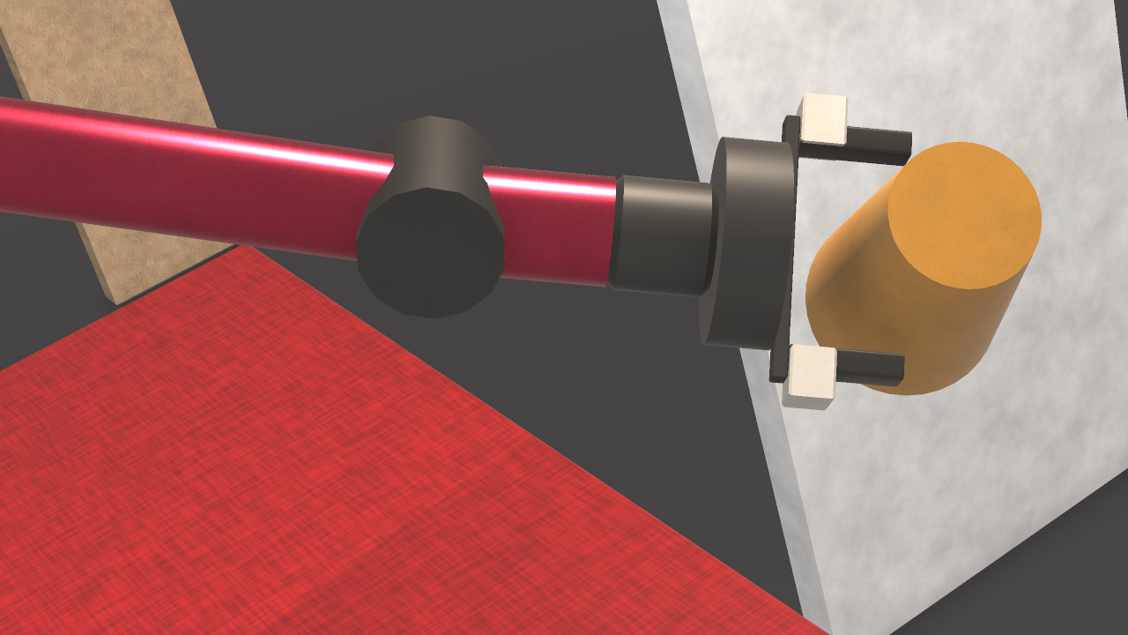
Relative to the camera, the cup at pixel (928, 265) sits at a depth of 76cm.
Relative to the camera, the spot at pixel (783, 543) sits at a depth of 268cm.
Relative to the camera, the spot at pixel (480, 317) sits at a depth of 335cm.
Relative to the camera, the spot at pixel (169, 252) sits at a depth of 371cm.
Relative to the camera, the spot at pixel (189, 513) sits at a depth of 143cm.
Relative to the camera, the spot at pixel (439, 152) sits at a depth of 80cm.
